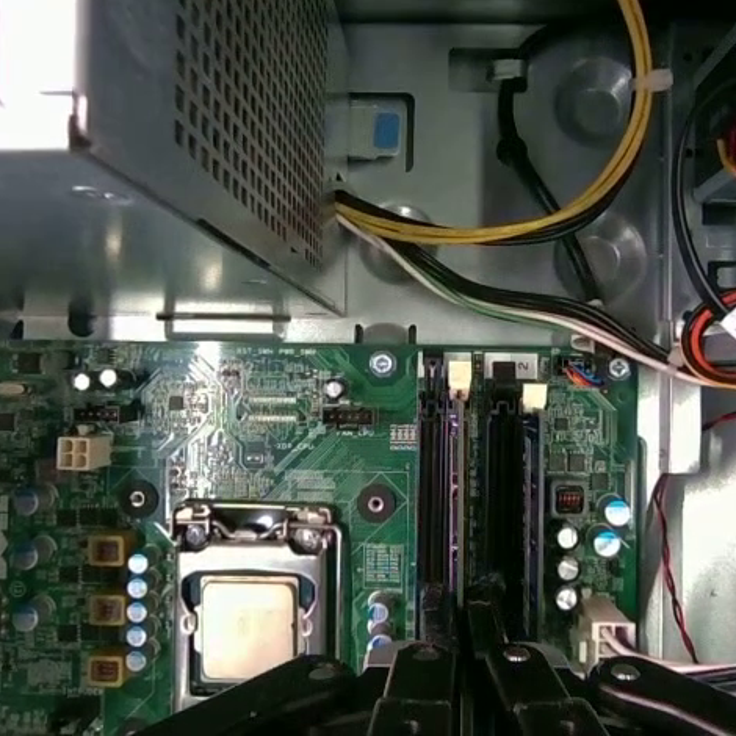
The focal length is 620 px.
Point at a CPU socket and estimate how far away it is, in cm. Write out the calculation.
Location: (257, 564)
Edge pixels: (177, 605), (338, 602)
Size in pixels = √((338 - 177)² + (605 - 602)²) = 161 px
True size ≈ 4.9 cm
Depth = focal length · true size / size in pixels = 620 · 4.9 / 161 = 18.9 cm
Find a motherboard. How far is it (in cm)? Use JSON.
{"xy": [166, 520], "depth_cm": 19.3}
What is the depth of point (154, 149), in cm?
6.6
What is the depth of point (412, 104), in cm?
20.5
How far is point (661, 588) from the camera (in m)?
0.20
